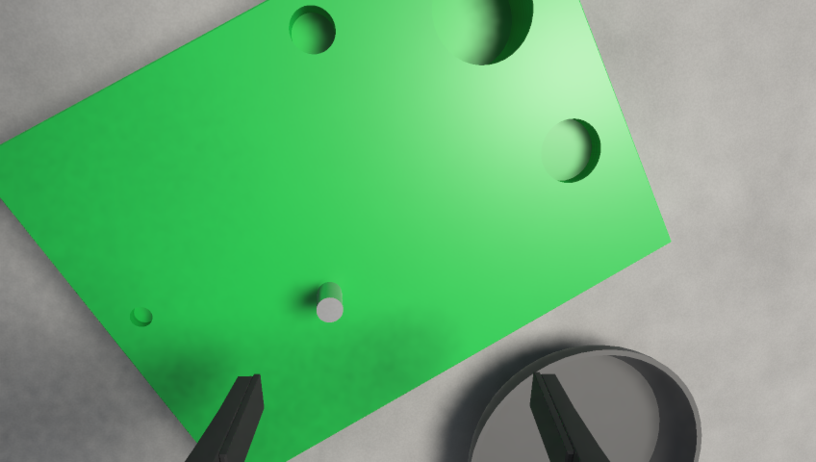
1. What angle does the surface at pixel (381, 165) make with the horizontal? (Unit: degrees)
~0°
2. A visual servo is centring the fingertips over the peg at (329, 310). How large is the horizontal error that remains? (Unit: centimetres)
~2.3 cm
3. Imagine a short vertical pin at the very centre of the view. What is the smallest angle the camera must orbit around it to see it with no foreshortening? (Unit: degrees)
~74°
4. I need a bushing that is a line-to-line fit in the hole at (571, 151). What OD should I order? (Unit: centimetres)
~2.2 cm
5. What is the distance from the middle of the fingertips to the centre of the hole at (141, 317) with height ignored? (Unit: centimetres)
~8.0 cm
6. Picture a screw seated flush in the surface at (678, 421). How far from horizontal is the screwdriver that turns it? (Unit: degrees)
~26°
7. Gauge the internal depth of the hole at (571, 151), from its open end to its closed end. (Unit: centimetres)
~0.6 cm
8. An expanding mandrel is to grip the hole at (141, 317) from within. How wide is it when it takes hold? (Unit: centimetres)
~0.7 cm
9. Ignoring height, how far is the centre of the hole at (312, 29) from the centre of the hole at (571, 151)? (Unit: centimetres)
~9.4 cm
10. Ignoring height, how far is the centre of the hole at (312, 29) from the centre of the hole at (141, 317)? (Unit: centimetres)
~10.7 cm
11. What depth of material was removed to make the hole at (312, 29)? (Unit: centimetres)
~1.1 cm
